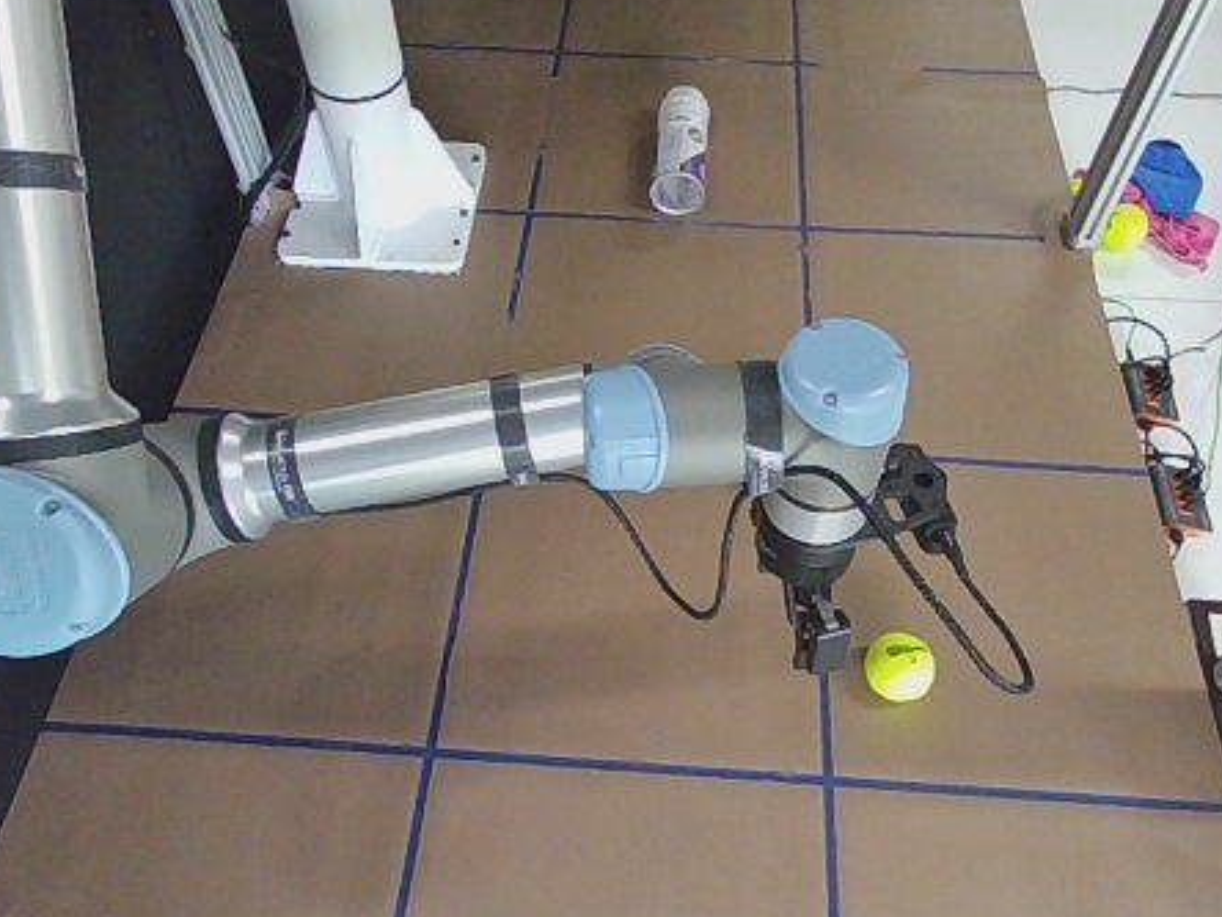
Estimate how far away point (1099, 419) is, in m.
1.263
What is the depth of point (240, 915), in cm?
93.5
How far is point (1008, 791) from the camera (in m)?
1.000
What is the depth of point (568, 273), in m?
1.407
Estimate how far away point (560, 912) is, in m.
0.935
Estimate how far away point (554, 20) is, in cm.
176.7
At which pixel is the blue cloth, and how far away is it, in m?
(1168, 177), 1.648 m
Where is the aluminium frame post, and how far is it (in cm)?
(1165, 70), 119.9 cm
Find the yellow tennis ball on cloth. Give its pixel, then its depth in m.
(1127, 227), 1.551 m
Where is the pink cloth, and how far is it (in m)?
(1195, 235), 1.579 m
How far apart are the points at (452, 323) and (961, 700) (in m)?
0.782
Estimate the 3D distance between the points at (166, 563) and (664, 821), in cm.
54.3
